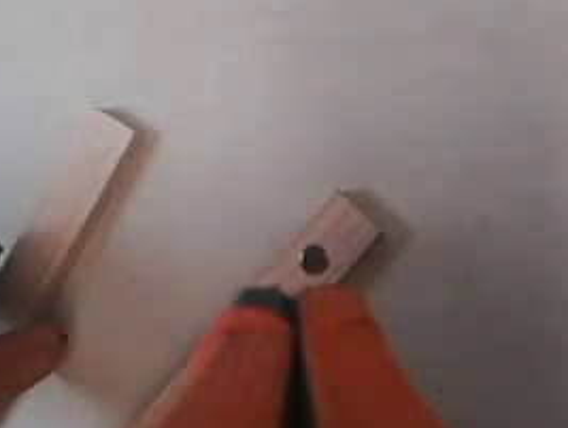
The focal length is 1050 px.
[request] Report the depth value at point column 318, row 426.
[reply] 0.092 m
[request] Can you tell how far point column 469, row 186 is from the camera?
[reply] 0.279 m
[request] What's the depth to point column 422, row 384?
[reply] 0.280 m
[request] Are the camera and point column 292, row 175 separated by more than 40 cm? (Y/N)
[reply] N
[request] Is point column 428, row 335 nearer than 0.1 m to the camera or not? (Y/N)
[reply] N
